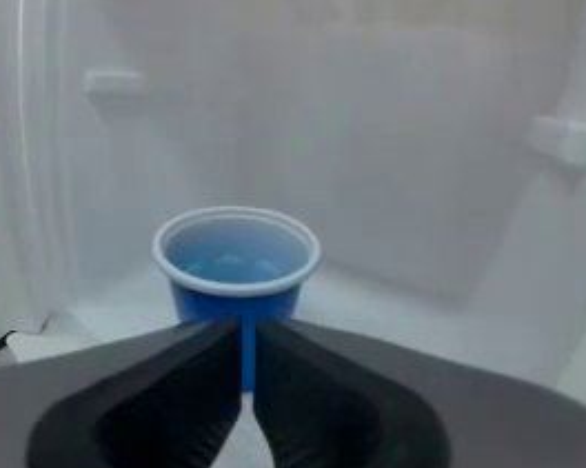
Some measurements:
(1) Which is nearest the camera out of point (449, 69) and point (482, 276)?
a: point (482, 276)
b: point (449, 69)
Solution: b
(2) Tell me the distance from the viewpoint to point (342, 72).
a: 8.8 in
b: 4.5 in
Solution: a
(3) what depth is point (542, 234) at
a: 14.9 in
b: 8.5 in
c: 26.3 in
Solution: b
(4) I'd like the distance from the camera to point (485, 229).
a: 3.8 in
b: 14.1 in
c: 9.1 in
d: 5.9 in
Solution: c
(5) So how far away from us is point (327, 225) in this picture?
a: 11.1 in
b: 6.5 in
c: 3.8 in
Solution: a
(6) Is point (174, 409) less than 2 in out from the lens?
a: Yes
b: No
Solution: b
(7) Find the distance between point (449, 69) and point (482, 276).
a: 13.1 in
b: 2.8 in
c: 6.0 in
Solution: c
